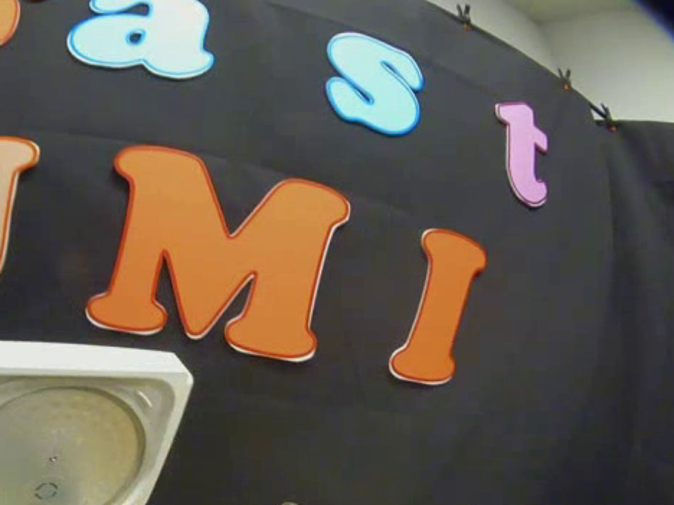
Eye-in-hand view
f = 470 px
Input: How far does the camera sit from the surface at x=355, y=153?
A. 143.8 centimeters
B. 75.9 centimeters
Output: B.
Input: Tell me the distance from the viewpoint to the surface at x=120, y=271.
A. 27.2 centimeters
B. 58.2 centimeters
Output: B.
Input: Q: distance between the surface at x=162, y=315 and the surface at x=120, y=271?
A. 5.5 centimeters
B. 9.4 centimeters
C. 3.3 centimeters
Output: B.
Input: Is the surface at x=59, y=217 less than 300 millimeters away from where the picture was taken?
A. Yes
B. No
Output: B.
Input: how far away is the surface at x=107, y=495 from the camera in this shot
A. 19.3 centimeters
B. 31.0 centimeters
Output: B.
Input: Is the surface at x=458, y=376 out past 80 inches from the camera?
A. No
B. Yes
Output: A.
